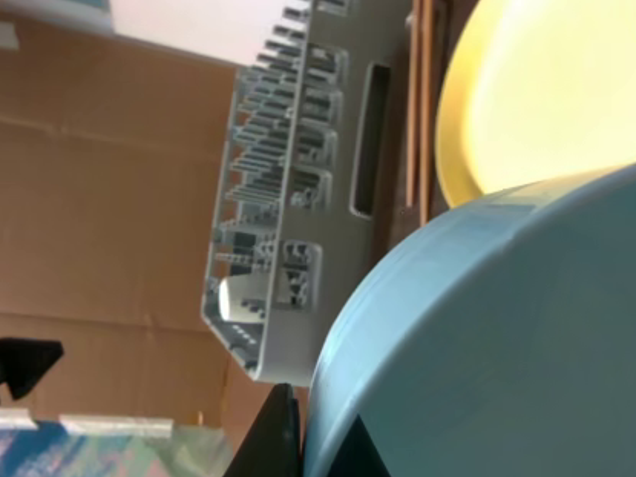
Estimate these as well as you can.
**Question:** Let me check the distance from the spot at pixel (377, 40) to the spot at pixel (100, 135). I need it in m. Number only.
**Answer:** 0.745

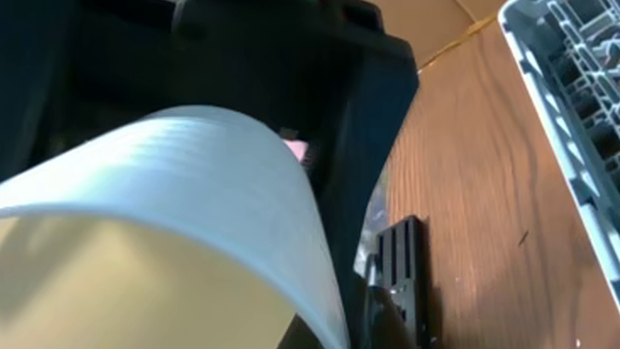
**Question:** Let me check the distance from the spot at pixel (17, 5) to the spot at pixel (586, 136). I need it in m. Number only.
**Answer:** 0.511

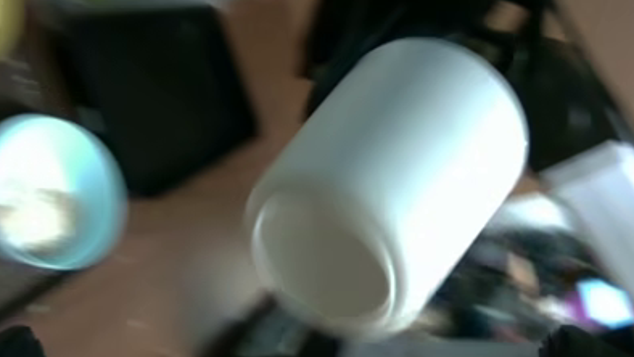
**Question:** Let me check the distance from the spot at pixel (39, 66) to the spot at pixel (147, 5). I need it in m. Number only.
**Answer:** 0.144

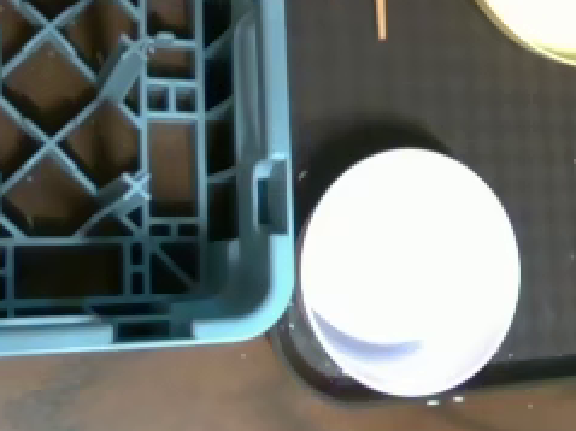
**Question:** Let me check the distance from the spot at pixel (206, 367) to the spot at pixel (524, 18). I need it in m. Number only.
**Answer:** 0.277

